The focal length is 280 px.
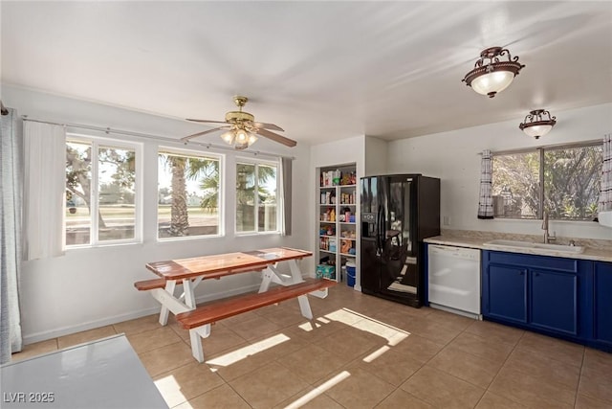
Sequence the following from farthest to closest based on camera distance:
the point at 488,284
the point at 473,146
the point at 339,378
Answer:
the point at 473,146, the point at 488,284, the point at 339,378

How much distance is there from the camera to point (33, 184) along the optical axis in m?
2.66

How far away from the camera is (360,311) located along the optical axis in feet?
11.7

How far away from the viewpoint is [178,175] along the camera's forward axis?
12.2 feet

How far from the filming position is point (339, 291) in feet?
14.4

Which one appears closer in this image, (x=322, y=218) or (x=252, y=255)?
(x=252, y=255)

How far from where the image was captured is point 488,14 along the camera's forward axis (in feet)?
5.35

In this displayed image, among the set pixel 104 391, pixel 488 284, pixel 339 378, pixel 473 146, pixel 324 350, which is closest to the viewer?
pixel 104 391

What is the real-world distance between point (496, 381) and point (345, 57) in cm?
271

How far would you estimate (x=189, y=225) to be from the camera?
3828 mm

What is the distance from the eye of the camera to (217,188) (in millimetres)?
4094

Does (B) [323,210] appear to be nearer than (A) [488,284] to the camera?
No

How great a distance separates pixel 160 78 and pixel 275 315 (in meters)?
2.78

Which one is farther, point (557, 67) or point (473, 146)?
point (473, 146)

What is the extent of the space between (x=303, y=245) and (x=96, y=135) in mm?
3390

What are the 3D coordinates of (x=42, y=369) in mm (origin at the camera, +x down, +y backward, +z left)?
(541, -926, 867)

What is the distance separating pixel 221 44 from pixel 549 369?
3.58 m

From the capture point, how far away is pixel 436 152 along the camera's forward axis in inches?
170

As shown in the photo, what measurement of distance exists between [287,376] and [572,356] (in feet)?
8.35

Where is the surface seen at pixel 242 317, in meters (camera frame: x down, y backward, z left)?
(1.35, -3.37, 0.76)

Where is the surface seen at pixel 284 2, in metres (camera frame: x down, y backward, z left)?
(-1.10, -1.53, 0.12)

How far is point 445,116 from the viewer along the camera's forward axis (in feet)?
11.4

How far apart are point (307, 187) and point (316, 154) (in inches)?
24.1
